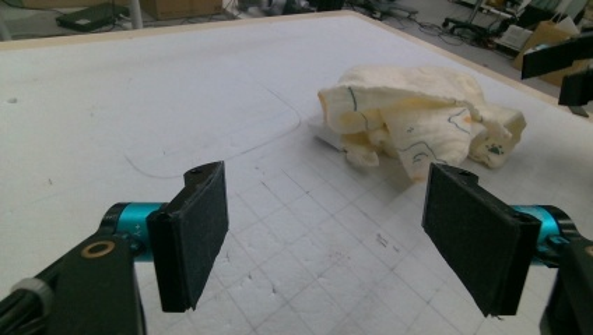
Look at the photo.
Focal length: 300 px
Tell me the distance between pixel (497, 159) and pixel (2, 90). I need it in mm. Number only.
411
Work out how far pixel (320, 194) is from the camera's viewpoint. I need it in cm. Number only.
20.9
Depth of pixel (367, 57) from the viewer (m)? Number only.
0.417
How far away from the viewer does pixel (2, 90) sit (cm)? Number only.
23.6
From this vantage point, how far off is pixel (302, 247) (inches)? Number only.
6.9
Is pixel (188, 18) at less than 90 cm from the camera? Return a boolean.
False
